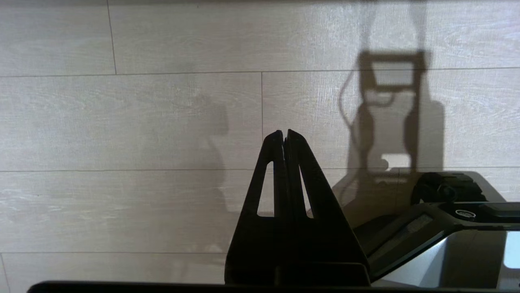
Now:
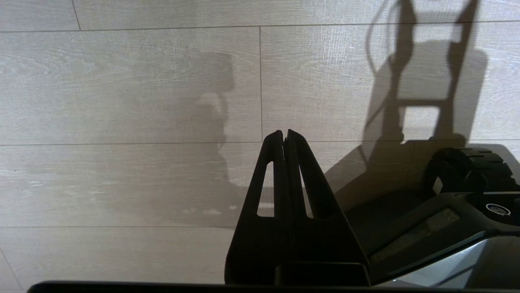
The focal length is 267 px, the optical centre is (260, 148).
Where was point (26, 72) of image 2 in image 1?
[66, 108]
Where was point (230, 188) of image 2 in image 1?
[234, 213]
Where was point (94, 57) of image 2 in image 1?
[124, 95]
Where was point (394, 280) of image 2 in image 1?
[382, 279]
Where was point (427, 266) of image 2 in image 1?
[408, 262]
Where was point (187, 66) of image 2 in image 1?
[201, 103]
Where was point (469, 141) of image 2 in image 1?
[447, 169]
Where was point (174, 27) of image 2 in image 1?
[192, 72]
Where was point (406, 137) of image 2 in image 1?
[390, 165]
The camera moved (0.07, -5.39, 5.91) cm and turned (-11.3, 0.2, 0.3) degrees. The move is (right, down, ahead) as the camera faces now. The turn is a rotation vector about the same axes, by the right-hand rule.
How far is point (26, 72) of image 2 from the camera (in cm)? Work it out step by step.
Same point in image 1: (66, 108)
Lens distortion: small
Without the rotation = (66, 108) rotated by (11.3, -0.2, -0.3) degrees = (54, 53)
Disparity in x = 54 - 26 = 28 px
Pixels from centre = 54 - 260 = -206 px
Depth = (focal length · move right - pixels from centre · move ahead) / disparity = (267 · 0.07 - (-206) · 5.91) / 28 = (18.69 - (-1217.46)) / 28 = 1236.15 / 28 = 44.1 cm
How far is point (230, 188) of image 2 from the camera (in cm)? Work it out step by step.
Same point in image 1: (234, 213)
Lens distortion: small
Without the rotation = (234, 213) rotated by (11.3, -0.2, -0.3) degrees = (234, 159)
Disparity in y = 159 - 188 = -29 px
Pixels from centre = 159 - 148 = 11 px
Depth = (focal length · move down - pixels from centre · move ahead) / disparity = (267 · (-5.39) - 11 · 5.91) / (-29) = (-1439.13 - 65.01) / (-29) = -1504.14 / (-29) = 51.9 cm
